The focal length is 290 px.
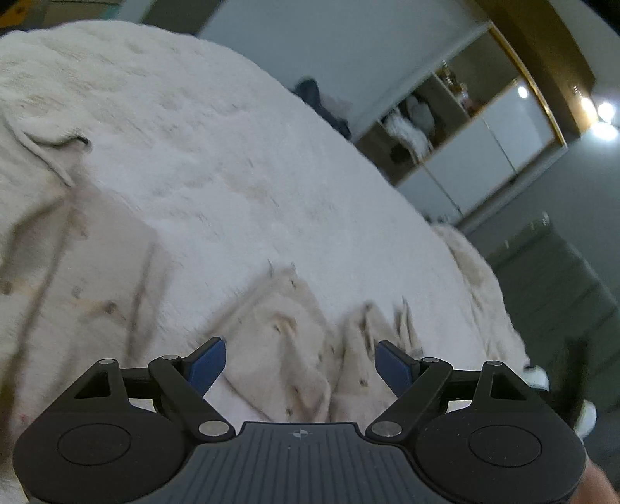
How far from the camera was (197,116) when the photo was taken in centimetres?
37.7

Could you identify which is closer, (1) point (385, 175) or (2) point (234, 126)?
(2) point (234, 126)

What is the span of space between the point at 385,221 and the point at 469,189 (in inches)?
62.85

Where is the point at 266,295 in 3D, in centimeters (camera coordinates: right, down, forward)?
(-3.0, 2.0, 27.1)

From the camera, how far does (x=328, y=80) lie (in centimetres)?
184.3

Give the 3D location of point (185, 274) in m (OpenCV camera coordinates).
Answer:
(-0.089, 0.001, 0.219)

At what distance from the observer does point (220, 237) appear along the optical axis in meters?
0.272

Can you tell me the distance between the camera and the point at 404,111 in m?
1.782

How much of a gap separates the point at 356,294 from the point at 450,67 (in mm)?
2256

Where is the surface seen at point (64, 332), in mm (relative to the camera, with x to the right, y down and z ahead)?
(-128, 32, 119)

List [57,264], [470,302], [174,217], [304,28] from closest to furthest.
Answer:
[57,264]
[174,217]
[470,302]
[304,28]

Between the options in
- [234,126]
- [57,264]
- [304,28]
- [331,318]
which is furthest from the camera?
[304,28]

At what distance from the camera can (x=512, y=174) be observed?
1721 millimetres

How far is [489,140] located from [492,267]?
955 millimetres

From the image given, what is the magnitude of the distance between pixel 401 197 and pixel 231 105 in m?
0.938

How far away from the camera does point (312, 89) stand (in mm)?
1710

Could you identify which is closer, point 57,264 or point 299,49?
point 57,264

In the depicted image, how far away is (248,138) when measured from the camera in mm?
463

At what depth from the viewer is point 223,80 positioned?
22.33 inches

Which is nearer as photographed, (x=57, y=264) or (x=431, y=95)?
(x=57, y=264)

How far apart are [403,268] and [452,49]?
6.272ft

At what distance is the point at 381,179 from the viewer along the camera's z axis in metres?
1.158

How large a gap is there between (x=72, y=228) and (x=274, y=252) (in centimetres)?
21.1
